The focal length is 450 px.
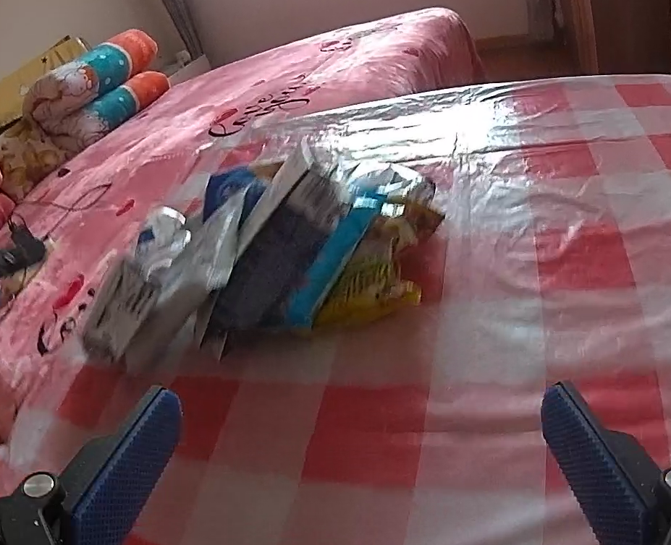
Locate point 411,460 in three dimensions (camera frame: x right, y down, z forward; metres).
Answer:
(0.033, 0.085, 0.187)

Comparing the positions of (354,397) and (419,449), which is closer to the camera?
(419,449)

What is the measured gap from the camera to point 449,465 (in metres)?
0.178

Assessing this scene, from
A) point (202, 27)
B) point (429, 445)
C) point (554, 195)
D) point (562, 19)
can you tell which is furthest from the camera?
point (202, 27)

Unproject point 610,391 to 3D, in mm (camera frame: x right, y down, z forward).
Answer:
(124, 55, 170)

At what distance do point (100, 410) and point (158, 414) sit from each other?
228 millimetres

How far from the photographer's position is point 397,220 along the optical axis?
26.6 centimetres

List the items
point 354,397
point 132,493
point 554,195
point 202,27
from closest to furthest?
point 132,493
point 354,397
point 554,195
point 202,27

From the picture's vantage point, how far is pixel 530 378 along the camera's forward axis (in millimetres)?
193

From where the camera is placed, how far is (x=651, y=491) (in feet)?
0.194

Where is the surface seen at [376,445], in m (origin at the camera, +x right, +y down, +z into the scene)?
(0.019, 0.081, 0.198)

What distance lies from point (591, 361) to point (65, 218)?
123.8 cm

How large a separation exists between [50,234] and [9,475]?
0.943 m

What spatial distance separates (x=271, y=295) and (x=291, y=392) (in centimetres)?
5.5

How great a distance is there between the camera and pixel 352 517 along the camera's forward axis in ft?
0.575

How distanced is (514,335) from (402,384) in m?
0.063

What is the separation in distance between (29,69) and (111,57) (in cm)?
69.5

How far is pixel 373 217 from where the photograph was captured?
0.864 feet

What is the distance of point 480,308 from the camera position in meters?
0.235

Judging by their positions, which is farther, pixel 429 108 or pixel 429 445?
pixel 429 108

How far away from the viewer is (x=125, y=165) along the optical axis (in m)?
1.157

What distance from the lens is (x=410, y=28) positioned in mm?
1229

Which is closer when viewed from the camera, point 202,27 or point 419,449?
point 419,449
